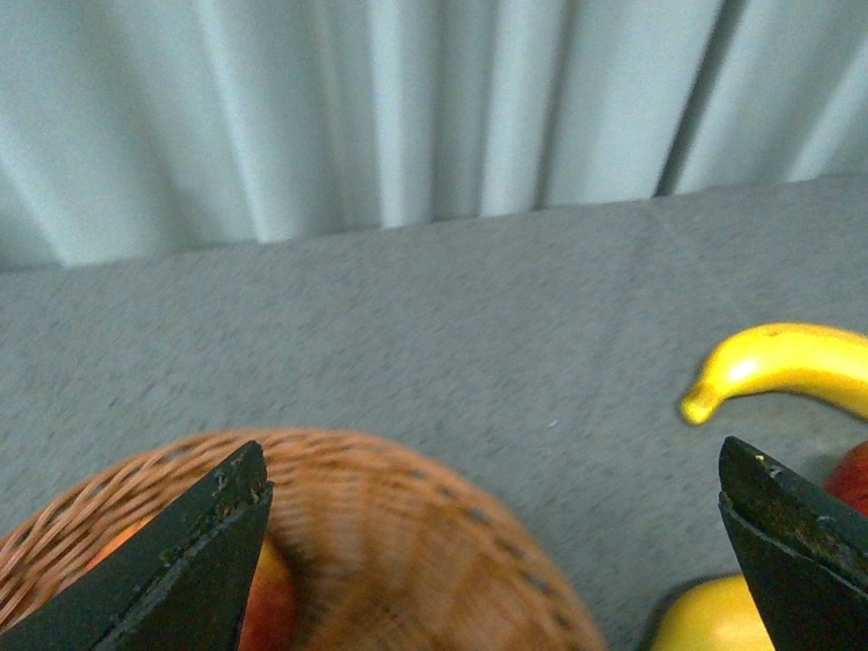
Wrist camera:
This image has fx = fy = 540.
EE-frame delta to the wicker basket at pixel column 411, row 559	Left by 1.7 cm, down by 11.6 cm, forward by 6.4 cm.
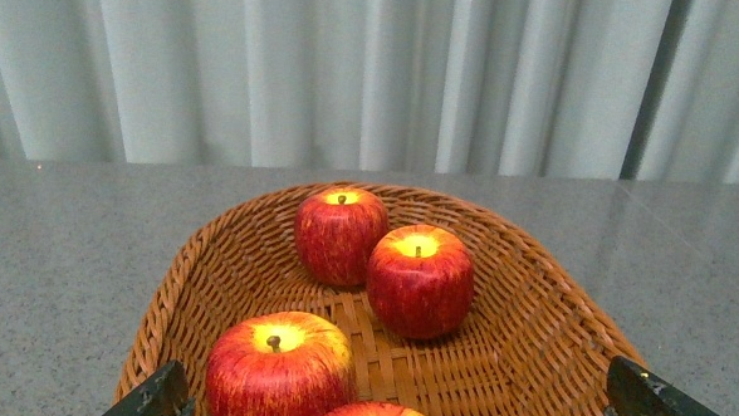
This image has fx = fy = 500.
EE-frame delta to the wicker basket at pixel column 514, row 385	Right by 9.3 cm, down by 14.1 cm, forward by 14.0 cm.
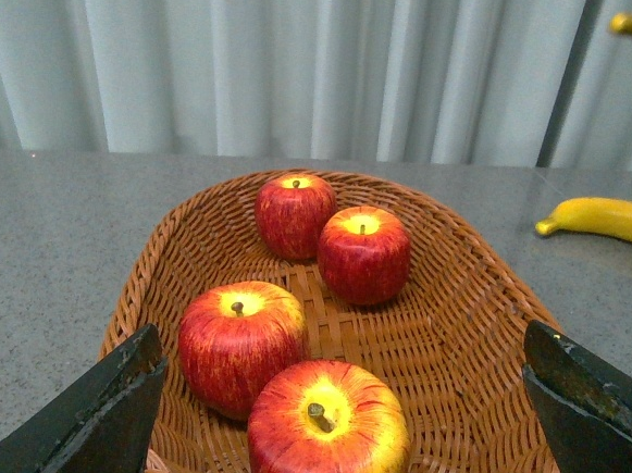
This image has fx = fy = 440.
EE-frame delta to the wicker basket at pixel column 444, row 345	Right by 9.2 cm, down by 14.1 cm, forward by 14.0 cm.
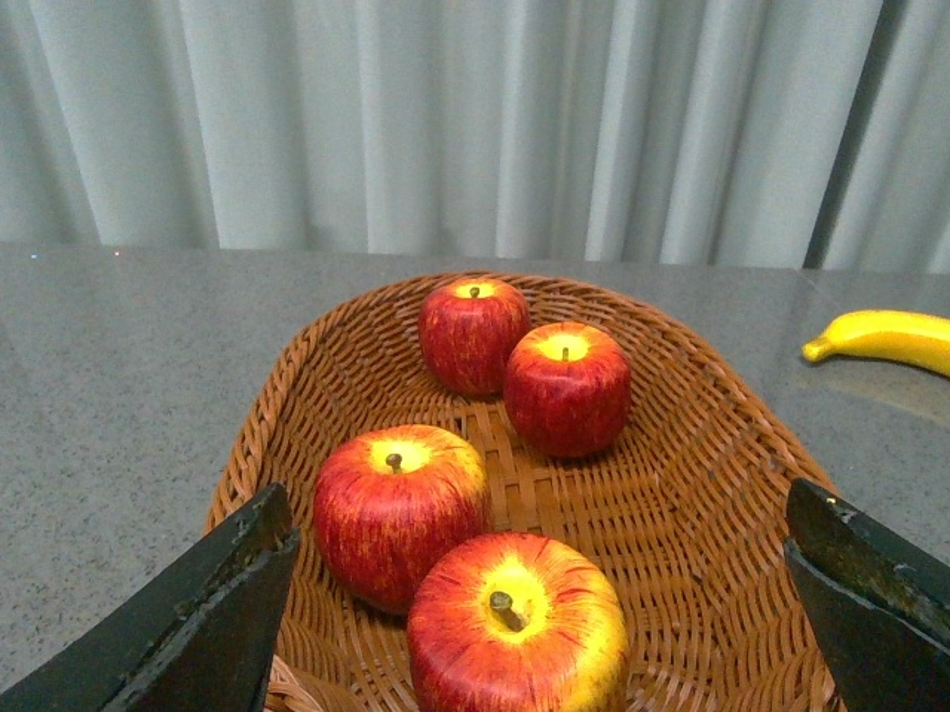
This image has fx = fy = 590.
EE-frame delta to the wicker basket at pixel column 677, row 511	Right by 9.2 cm, down by 14.0 cm, forward by 14.0 cm.
